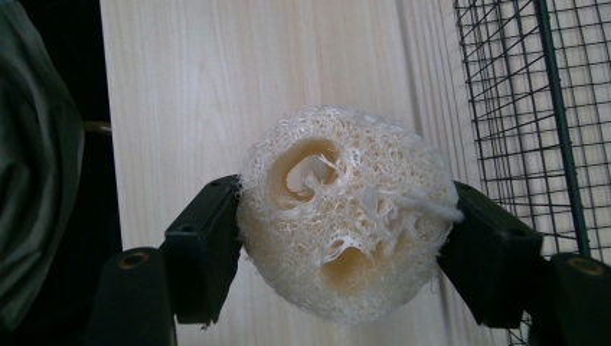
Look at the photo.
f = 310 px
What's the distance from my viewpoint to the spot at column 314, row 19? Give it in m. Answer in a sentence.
The range from the camera to the spot at column 314, row 19 is 0.218 meters.
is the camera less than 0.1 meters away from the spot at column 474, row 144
no
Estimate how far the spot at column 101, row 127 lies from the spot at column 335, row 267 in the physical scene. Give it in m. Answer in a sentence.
distance from the spot at column 335, row 267 to the spot at column 101, row 127 is roughly 0.349 meters
